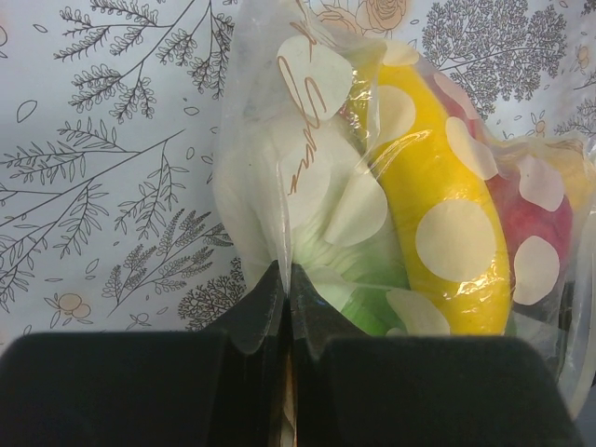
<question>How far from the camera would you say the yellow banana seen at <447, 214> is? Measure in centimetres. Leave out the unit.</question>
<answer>13.0</answer>
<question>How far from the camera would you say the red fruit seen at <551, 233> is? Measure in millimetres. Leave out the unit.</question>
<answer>145</answer>
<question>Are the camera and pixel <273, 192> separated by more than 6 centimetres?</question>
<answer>Yes</answer>
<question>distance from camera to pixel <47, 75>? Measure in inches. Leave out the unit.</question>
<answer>6.0</answer>
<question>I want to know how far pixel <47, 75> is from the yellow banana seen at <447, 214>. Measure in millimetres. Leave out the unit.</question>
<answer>172</answer>
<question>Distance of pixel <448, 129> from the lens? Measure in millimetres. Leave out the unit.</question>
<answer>138</answer>
